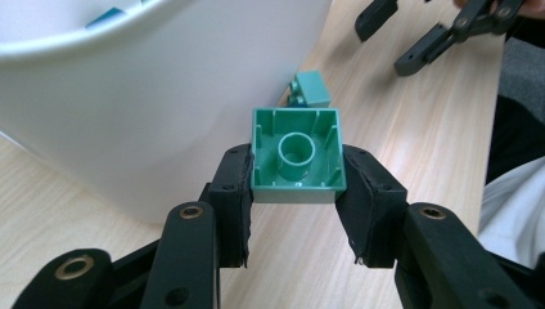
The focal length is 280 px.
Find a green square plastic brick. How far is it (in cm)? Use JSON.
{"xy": [297, 173], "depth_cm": 9.6}
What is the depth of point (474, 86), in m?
0.27
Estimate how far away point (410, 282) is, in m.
0.07
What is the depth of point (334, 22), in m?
0.30
